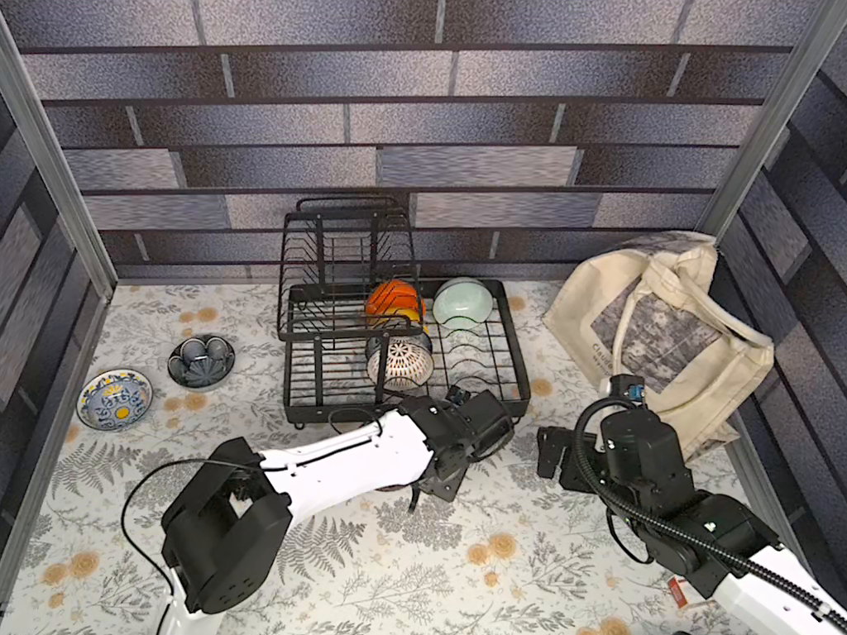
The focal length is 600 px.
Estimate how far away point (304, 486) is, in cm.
51.4
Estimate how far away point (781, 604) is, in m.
0.486
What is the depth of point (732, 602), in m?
0.513
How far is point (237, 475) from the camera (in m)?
0.546
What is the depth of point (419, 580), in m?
0.862
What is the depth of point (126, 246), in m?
1.208
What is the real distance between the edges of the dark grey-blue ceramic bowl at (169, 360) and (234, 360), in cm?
11.4
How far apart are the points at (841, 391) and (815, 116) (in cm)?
41.5
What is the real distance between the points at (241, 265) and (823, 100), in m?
1.025
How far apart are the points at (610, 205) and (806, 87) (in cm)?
33.4
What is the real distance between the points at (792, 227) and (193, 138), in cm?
99.1
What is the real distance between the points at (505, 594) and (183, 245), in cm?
86.7
